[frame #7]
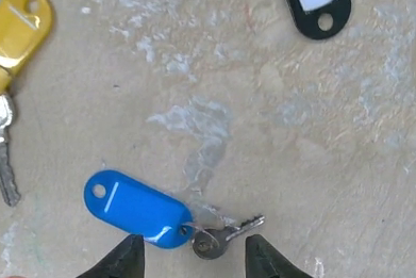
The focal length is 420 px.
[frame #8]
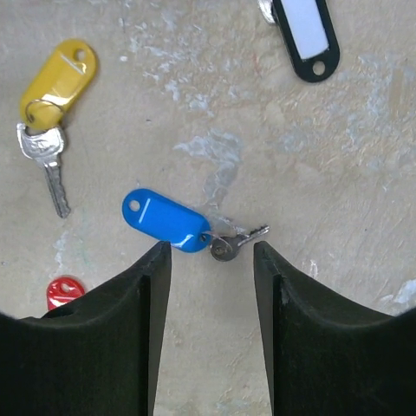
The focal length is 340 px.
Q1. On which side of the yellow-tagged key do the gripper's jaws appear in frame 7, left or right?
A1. right

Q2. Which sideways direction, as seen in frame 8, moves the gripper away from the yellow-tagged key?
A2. right

